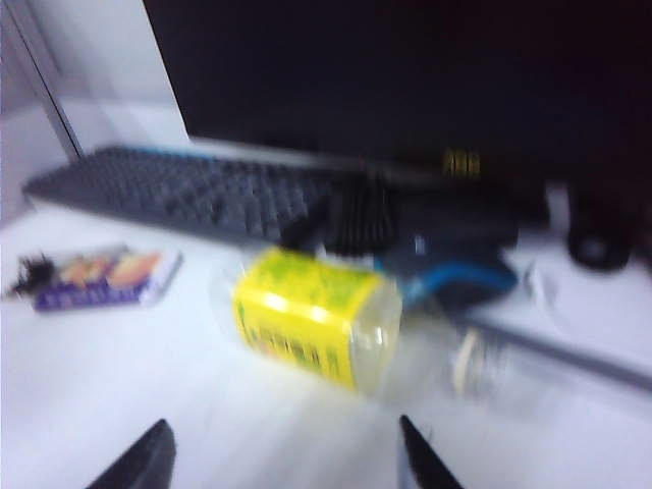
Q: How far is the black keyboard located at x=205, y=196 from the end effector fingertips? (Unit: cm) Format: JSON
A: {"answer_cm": 39.5}
